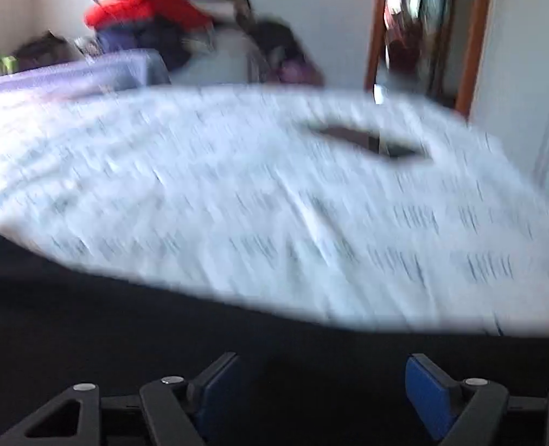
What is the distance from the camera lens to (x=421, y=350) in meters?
0.177

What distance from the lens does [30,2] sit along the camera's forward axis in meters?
2.450

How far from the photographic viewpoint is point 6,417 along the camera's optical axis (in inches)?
5.44

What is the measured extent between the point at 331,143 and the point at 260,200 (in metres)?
0.164

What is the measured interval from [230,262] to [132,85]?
1.100 meters

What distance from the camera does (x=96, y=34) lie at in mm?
2001

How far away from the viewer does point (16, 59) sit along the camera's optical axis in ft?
6.860

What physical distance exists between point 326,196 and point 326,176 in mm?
42

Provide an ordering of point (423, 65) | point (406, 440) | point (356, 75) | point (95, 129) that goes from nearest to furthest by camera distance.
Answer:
point (406, 440) < point (95, 129) < point (356, 75) < point (423, 65)

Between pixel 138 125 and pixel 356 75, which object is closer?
pixel 138 125

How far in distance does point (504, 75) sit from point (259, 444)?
135.5 cm

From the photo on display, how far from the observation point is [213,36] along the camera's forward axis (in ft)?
7.037

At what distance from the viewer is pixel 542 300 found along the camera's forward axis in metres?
0.206

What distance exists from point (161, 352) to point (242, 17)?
244.6cm

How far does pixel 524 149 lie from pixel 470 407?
109.2 centimetres

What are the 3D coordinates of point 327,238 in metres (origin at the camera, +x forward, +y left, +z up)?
(0.270, -0.036, -0.010)

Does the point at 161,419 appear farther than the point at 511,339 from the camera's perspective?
No

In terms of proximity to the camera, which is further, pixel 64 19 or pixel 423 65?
pixel 423 65

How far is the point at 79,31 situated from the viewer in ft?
8.451

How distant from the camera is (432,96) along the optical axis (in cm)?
379.7

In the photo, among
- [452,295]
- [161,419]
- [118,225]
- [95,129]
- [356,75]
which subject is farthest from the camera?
[356,75]

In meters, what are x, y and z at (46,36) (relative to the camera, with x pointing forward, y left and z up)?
(2.561, 1.808, 1.497)

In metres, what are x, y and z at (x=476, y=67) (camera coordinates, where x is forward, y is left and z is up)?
(1.380, -0.774, 0.644)
